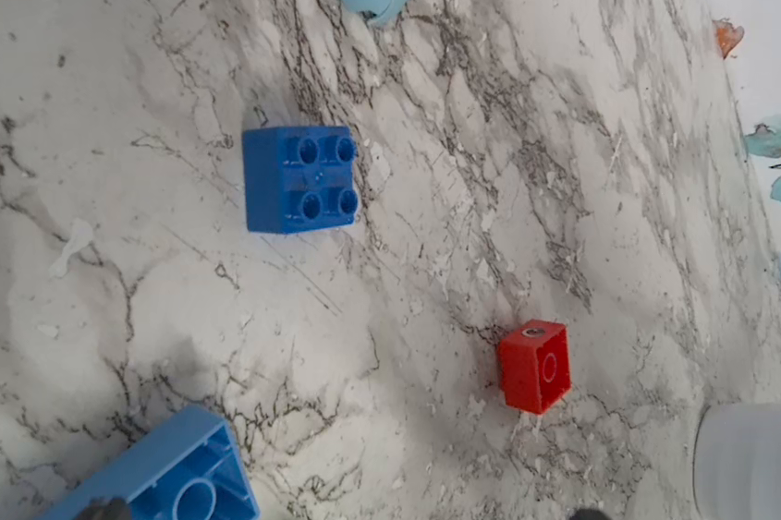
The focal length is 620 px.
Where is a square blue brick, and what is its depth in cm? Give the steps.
Pixel: (300, 194)
Edges: (244, 181), (353, 177)
Size in the image = √((353 - 244)² + (181 - 177)²) = 109 px
True size ≈ 3.6 cm
Distance = focal length · true size / size in the image = 620 · 3.6 / 109 = 20.5 cm
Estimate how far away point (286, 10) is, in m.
0.22
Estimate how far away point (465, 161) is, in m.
0.29
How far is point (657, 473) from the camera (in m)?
0.45
